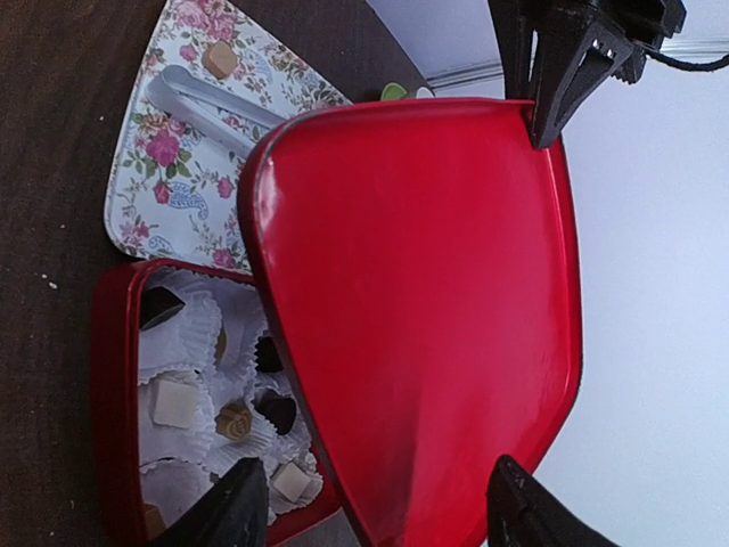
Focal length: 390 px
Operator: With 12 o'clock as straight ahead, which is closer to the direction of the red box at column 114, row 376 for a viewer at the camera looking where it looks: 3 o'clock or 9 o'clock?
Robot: 9 o'clock
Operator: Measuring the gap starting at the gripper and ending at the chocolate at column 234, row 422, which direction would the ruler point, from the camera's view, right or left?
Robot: Left
